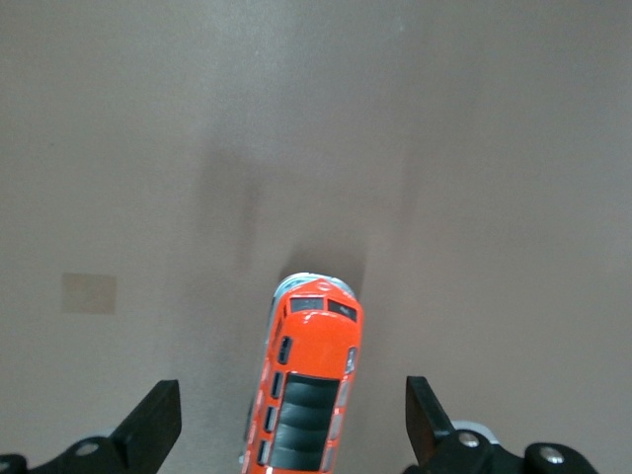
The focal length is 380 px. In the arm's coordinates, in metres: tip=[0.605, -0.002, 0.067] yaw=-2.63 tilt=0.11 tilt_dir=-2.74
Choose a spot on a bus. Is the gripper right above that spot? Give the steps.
Bus: pixel (308, 380)
Going straight down, the gripper lands at: (292, 365)
Gap right in the image ~ 0.007 m
Gap up in the image ~ -0.008 m
Image right, in the arm's axes = (cos(yaw), sin(yaw)) = (cos(-2.63), sin(-2.63)) = (-0.872, -0.490)
Image up, in the arm's axes = (-sin(yaw), cos(yaw)) = (0.490, -0.872)
Move = gap right * image right + gap up * image up = 0.007 * (-0.872, -0.490) + (-0.008) * (0.490, -0.872) = (-0.010, 0.004) m
Goal = tip + move = (0.605, -0.002) + (-0.010, 0.004) = (0.595, 0.002) m
Distance to move = sqrt((-0.010)**2 + 0.004**2) = 0.011 m
Lined up (within 0.02 m)? 0.011 < 0.02, so yes
